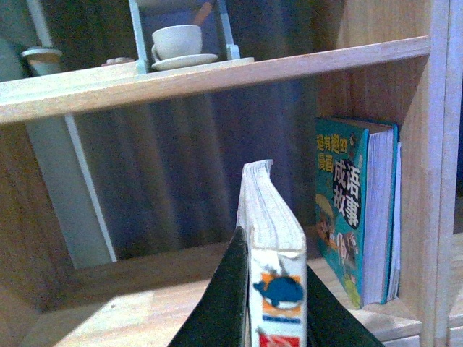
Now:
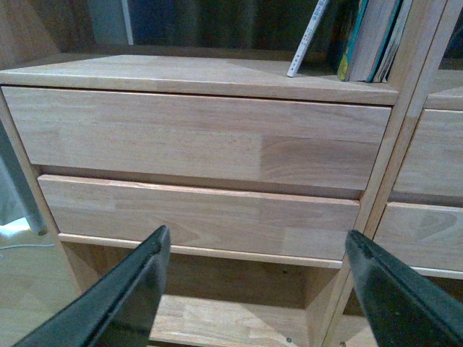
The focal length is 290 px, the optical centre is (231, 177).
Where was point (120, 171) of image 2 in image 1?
out of view
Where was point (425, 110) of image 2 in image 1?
[450, 330]
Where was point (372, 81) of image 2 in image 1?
[386, 301]
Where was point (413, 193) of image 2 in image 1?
out of view
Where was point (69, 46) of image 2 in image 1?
[51, 296]
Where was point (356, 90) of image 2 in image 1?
[381, 329]
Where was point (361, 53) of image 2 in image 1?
[368, 283]
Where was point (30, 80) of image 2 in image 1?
out of view
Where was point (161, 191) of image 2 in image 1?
out of view
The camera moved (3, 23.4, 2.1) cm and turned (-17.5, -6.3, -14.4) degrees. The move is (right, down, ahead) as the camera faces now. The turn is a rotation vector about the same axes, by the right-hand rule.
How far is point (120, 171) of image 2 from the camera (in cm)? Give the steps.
Same point in image 1: out of view, so can't triangulate
Estimated depth ~ 48.4 cm
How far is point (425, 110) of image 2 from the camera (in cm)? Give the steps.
Same point in image 1: (450, 330)
Lens distortion: small
With the camera's turn undone = (450, 330) rotated by (17.5, 6.3, 14.4) degrees = (437, 287)
Parallax in y = 287 - 110 = 177 px
Pixels from centre = 287 - 177 = 110 px
Depth = (focal length * move down - pixels from centre * move ahead) / parallax = (290 * 23.4 - 110 * 2.1) / 177 = (6786 - 231) / 177 = 6555 / 177 = 37.0 cm
